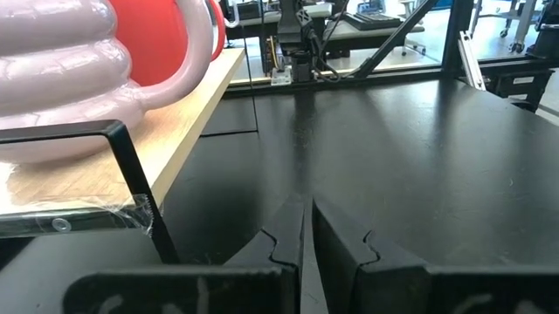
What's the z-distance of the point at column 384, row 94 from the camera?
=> Approximately 62.5 cm.
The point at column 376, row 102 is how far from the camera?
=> It's roughly 58.9 cm from the lens.
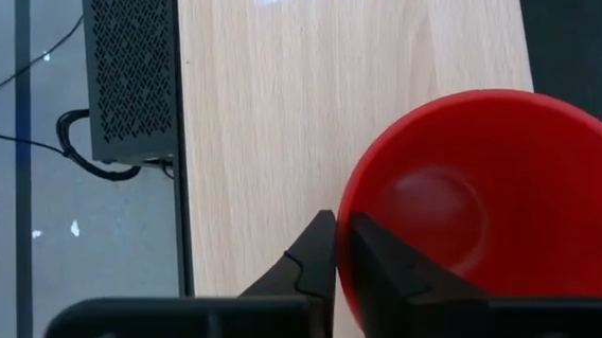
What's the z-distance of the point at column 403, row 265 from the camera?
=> Approximately 6.8 cm.
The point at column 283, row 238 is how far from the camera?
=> It's roughly 19.3 cm from the lens.
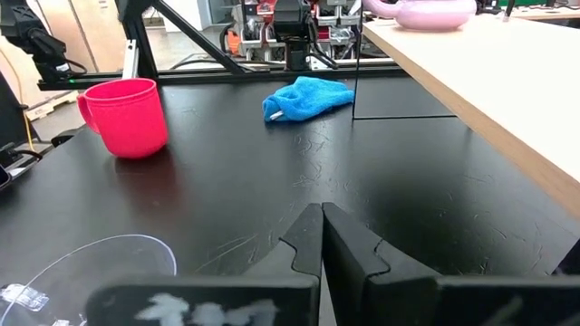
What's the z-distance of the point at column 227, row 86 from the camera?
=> Approximately 66.5 cm.
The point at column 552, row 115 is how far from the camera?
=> It's roughly 13.2 cm from the lens.
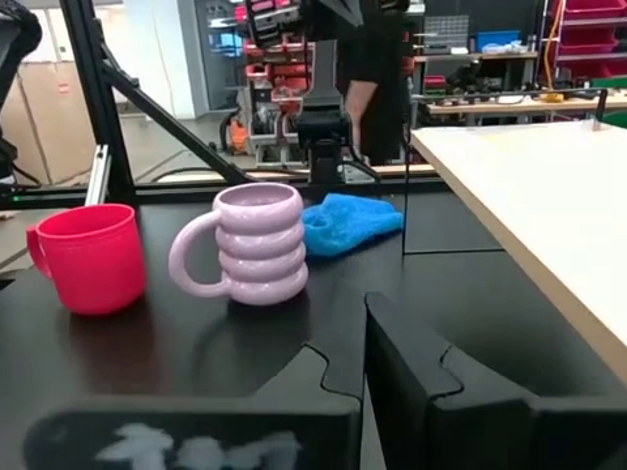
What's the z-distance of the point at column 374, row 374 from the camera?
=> Approximately 8.6 cm.
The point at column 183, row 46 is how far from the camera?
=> It's roughly 430.7 cm from the lens.
